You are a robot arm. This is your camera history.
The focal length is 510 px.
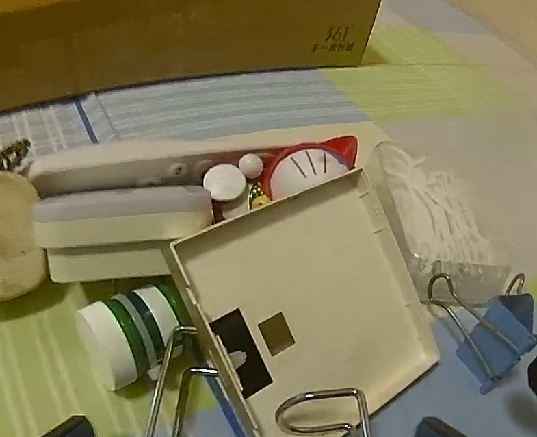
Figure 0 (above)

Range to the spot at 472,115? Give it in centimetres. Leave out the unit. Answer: 37.4
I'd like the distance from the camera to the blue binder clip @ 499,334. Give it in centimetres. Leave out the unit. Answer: 18.6
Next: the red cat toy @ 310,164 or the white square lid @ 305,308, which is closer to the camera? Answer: white square lid
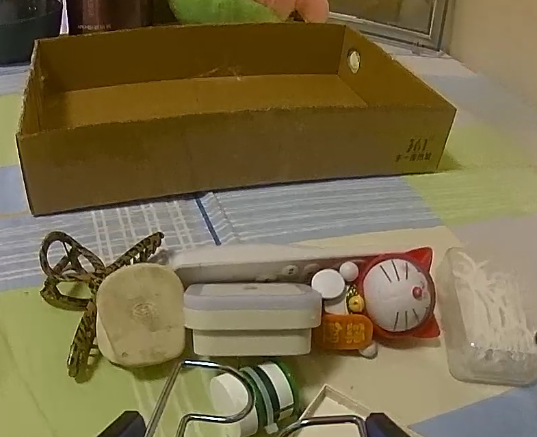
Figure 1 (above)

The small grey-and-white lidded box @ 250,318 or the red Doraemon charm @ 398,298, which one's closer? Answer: small grey-and-white lidded box
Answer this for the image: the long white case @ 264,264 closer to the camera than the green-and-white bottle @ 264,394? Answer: No.
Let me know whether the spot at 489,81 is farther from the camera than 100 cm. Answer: No.
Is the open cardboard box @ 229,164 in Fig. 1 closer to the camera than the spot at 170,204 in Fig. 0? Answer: No.
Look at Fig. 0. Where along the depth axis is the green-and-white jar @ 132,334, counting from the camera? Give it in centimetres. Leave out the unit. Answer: 16.2
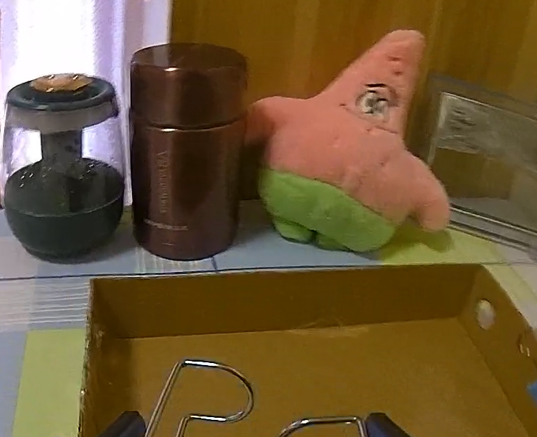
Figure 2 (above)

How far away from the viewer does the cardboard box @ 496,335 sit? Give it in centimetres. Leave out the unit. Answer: 40.6
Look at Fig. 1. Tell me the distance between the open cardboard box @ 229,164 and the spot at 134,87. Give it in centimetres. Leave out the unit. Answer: 20.5
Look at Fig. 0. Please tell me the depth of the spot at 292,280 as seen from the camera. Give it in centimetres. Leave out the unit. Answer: 18.2
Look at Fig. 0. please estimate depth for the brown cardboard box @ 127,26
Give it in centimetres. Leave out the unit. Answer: 27.8
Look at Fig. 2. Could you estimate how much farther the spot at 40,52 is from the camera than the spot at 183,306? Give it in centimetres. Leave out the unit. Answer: 84.2
